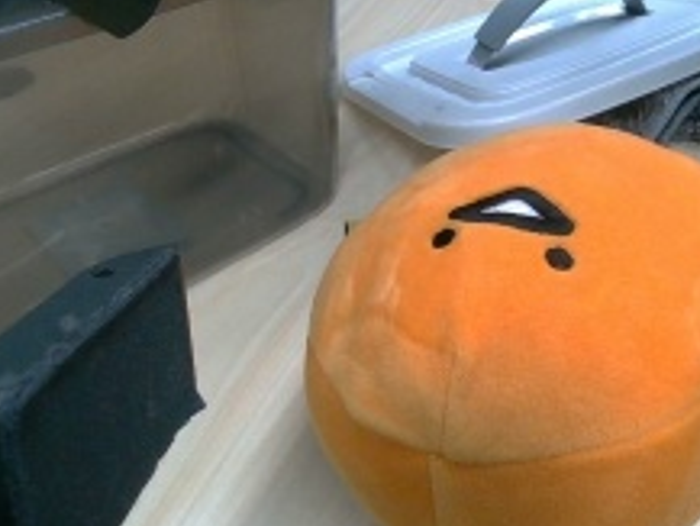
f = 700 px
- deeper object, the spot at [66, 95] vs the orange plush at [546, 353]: the spot at [66, 95]
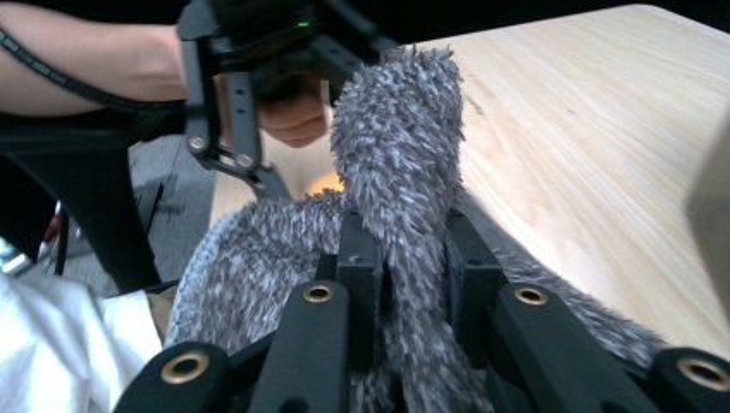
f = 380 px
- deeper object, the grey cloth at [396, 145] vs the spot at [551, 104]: the spot at [551, 104]
